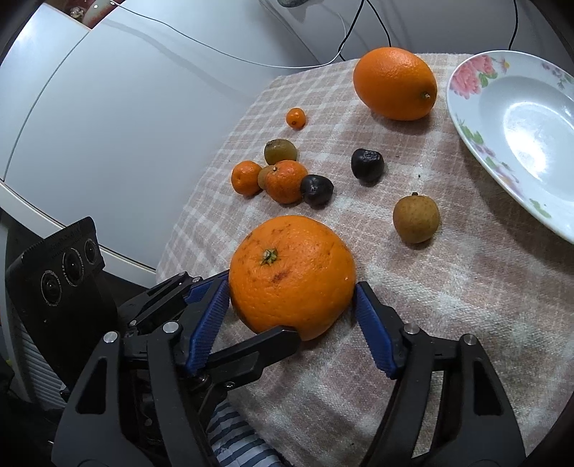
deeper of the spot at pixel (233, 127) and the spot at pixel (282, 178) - The spot at pixel (233, 127)
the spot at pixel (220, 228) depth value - 0.254 metres
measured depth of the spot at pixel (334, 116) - 0.217 metres
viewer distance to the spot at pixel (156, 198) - 0.344 metres
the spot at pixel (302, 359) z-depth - 0.126 metres
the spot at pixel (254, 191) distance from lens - 0.234 metres
